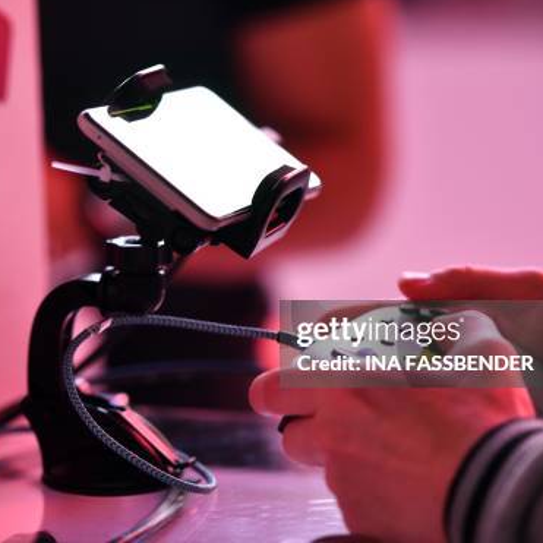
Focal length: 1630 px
### Confirm or deny: the smartphone is wider than 87 mm. (yes/no)
No

### Distance, the black phone mount at (130, 294) to the smartphone at (192, 154), in mm?
About 81 mm

### How long is the black phone mount at its longest point, in mm?
About 226 mm

